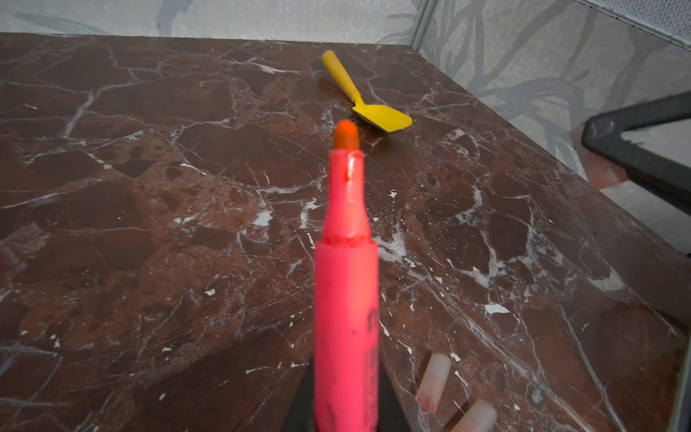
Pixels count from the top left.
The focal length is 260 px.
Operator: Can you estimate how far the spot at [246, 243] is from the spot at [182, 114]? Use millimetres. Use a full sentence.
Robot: The distance of the spot at [182, 114] from the spot at [246, 243] is about 191mm.
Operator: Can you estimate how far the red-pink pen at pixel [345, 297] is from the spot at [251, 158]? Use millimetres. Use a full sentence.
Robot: The distance of the spot at [251, 158] from the red-pink pen at pixel [345, 297] is about 278mm.
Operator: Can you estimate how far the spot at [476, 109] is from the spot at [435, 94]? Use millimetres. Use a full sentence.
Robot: The distance of the spot at [435, 94] from the spot at [476, 109] is about 92mm.
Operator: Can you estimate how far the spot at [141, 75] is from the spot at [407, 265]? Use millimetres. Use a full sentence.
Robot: The distance of the spot at [407, 265] from the spot at [141, 75] is about 396mm.
